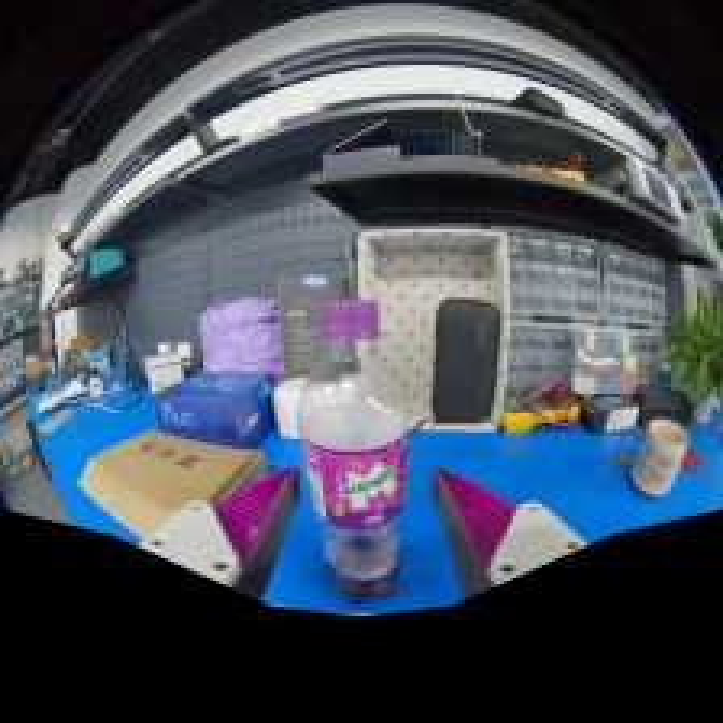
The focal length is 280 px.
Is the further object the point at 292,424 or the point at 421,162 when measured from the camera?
the point at 292,424

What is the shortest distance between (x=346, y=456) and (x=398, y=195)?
0.54 metres

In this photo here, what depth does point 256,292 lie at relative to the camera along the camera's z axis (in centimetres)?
78.8

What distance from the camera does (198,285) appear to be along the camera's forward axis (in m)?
0.84

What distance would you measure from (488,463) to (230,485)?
0.35 metres

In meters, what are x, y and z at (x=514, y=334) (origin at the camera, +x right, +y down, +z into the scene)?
(0.304, -0.053, 0.504)

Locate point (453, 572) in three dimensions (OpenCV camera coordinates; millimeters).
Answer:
(85, 198, 195)

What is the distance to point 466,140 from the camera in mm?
436

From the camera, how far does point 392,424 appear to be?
13.1 centimetres

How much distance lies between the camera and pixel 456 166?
1.100ft

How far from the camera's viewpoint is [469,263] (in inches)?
18.65

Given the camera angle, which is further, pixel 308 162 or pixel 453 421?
pixel 308 162

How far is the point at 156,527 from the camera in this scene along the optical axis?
17.5 centimetres

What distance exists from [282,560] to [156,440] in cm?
25.7

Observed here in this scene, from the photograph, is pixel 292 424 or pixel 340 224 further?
pixel 340 224

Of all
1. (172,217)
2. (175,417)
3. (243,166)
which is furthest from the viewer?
(172,217)

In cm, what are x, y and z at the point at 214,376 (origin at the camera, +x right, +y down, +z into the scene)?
(-29.8, 3.1, 51.5)

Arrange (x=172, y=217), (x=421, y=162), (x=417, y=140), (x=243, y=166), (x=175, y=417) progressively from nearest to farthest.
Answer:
1. (x=421, y=162)
2. (x=175, y=417)
3. (x=417, y=140)
4. (x=243, y=166)
5. (x=172, y=217)

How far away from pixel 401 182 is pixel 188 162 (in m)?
0.94

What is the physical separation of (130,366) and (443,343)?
3.268 feet

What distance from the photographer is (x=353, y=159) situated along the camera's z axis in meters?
0.42

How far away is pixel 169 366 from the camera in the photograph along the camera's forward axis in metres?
0.72

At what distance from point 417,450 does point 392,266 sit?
1.085 feet
